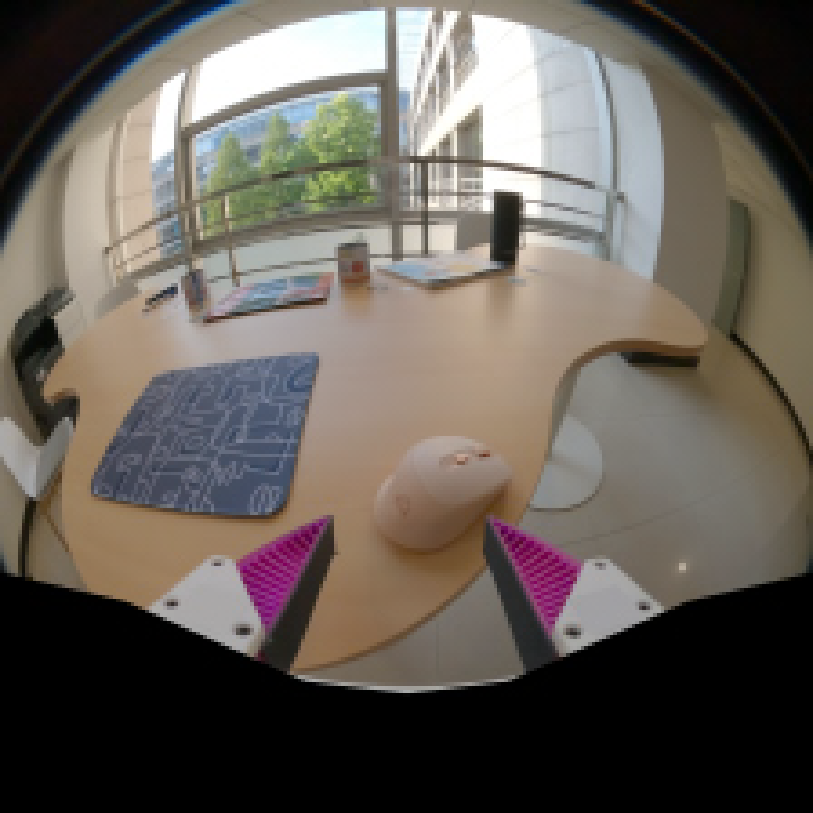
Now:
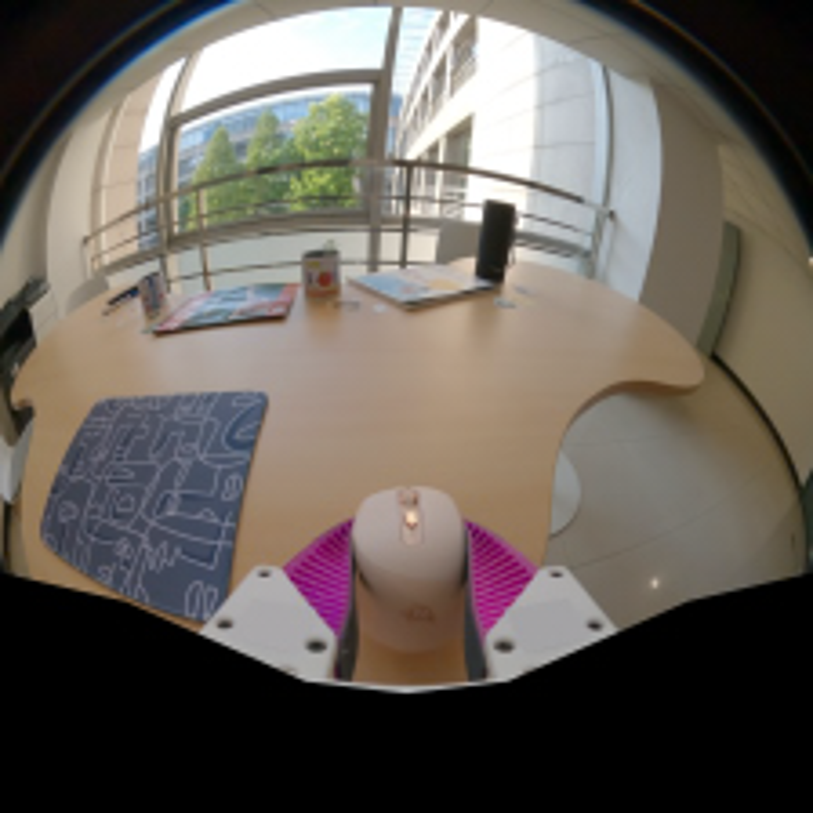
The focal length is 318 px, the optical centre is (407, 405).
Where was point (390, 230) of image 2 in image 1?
[410, 223]
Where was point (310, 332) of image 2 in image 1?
[348, 310]
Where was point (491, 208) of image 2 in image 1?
[499, 198]
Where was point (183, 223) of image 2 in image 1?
[205, 229]
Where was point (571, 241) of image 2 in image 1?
[585, 225]
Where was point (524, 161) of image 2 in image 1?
[535, 150]
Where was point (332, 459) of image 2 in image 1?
[374, 394]
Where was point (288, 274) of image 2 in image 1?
[317, 268]
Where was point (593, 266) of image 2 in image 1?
[607, 248]
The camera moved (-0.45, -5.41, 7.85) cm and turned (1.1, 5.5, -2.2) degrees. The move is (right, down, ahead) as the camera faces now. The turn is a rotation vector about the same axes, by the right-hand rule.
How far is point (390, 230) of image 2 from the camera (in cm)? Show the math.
Match in image 1: (410, 223)
Lens distortion: too large to triangulate
Estimated depth ~ 169.4 cm
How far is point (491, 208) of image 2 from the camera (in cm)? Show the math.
Match in image 1: (499, 198)
Lens distortion: too large to triangulate
Estimated depth ~ 63.3 cm
